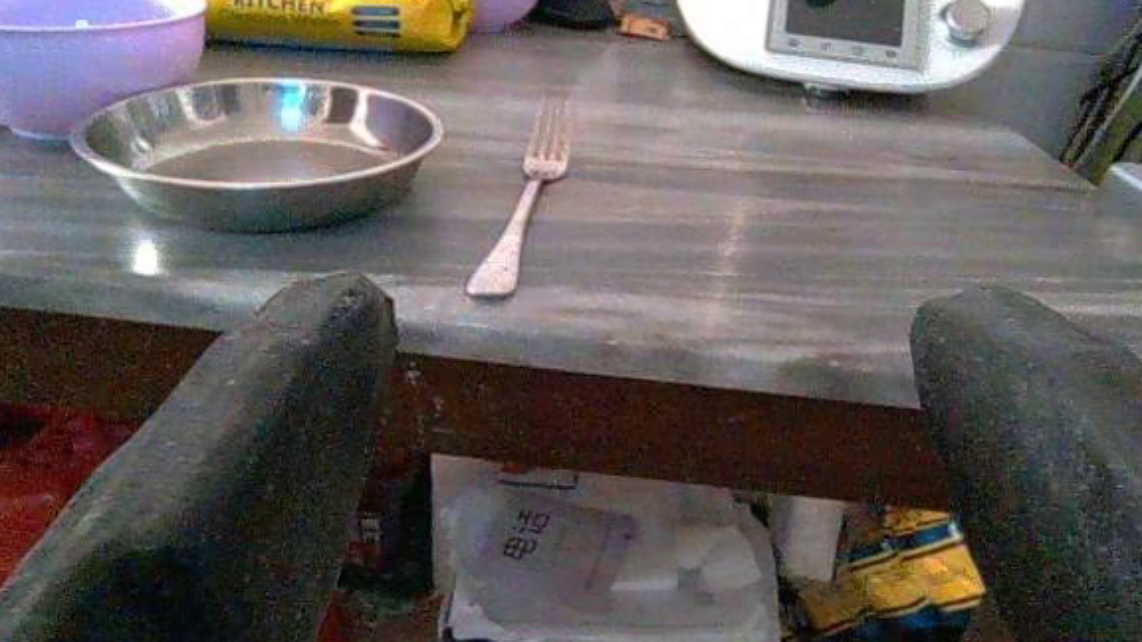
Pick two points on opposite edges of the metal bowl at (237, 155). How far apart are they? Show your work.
Actual span ≈ 13.6 cm
Opposite edges: (80, 155), (425, 155)
Span in pixels = 425 − 80 = 345 px
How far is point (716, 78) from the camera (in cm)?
65.9
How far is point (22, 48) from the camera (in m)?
0.36
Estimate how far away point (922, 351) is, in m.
0.10
